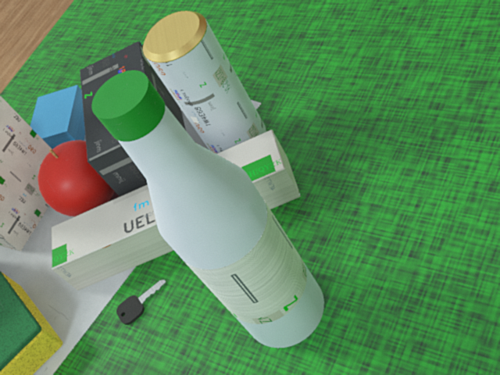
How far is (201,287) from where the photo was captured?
520 millimetres

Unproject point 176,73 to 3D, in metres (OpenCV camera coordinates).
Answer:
(-0.055, -0.084, 0.494)

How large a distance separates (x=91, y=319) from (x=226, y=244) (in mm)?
226

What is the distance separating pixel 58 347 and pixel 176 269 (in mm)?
113

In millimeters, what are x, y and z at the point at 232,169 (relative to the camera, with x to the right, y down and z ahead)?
(-10, -10, 366)

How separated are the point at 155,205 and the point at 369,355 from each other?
0.18 m

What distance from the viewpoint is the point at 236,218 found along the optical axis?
0.36m

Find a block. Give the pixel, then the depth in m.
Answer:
(59, 116), 0.675 m

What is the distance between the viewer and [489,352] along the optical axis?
40.9 centimetres

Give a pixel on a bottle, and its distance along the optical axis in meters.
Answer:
(213, 216), 0.353 meters

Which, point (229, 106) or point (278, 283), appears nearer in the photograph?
point (278, 283)

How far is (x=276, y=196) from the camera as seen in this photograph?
20.75 inches

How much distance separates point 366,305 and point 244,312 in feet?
0.30

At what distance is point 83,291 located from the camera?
22.15 inches

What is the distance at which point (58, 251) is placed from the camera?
1.790 ft

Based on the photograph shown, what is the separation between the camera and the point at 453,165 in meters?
0.50

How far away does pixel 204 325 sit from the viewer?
49.9 centimetres

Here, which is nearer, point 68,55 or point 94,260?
point 94,260

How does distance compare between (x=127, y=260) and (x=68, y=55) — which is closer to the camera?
(x=127, y=260)
